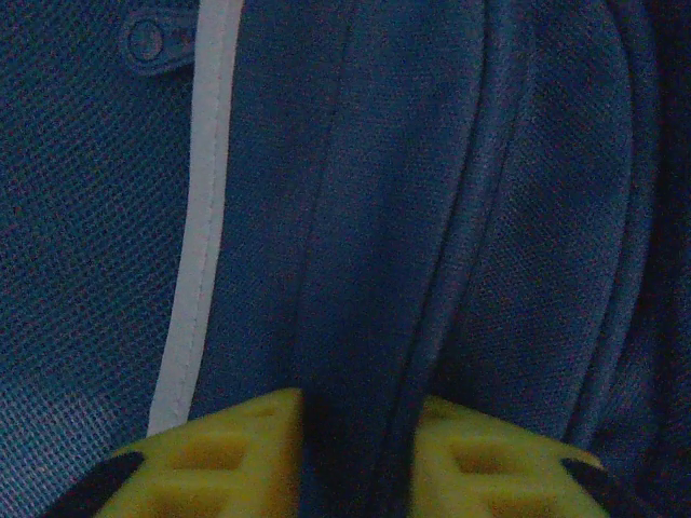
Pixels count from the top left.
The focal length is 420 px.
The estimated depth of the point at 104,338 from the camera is 3.6 in.
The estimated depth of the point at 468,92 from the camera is 2.7 in.
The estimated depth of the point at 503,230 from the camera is 3.3 in.
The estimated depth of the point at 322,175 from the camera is 3.3 in.
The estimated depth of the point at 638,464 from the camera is 3.5 in.
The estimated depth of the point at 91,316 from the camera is 3.6 in.
